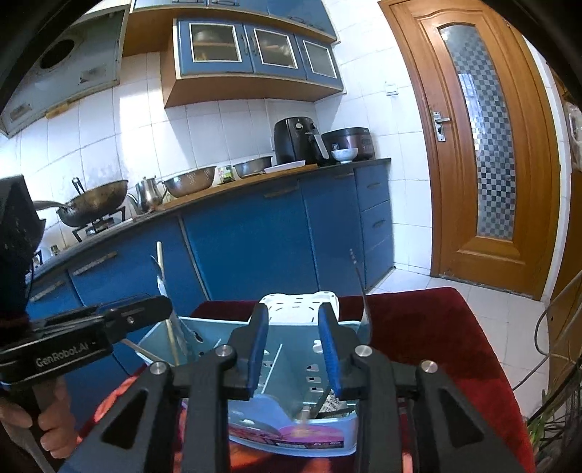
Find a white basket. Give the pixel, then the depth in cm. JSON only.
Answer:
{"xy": [298, 305], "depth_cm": 28.3}

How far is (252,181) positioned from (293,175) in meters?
0.19

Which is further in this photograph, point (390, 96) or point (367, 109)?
point (367, 109)

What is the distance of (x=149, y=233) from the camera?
1.718 feet

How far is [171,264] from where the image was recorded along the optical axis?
22.84 inches

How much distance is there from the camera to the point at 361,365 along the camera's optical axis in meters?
0.07

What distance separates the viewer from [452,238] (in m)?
1.12

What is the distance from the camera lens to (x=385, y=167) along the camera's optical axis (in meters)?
1.28

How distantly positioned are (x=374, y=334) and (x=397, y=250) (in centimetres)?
134.6

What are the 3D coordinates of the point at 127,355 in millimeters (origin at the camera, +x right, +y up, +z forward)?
(-512, -320, 497)

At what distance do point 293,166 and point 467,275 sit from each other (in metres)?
1.25

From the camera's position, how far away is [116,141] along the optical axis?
0.73 meters

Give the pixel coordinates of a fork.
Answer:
(365, 322)

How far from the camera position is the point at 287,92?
3.797 feet

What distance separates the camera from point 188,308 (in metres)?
0.63

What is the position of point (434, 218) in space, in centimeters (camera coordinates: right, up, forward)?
(88.6, 21.5, 117.4)

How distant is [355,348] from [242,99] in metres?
1.45

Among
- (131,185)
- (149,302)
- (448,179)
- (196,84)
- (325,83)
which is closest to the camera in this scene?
(149,302)

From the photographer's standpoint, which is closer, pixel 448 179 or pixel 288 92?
pixel 448 179
